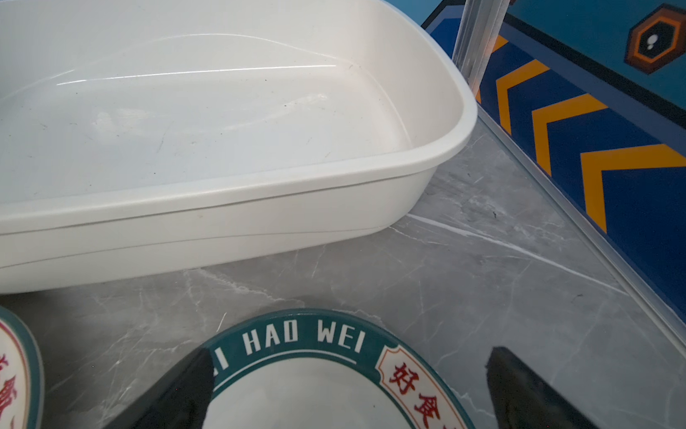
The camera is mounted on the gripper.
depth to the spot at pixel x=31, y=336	15.7 cm
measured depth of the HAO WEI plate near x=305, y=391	15.7 cm
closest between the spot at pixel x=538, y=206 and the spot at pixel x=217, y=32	the spot at pixel x=538, y=206
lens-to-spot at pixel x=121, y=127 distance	29.9 cm
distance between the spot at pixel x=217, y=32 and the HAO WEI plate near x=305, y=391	37.6 cm
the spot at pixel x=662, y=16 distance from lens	21.2 cm
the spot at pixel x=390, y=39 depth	30.2 cm
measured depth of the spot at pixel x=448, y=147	14.8 cm
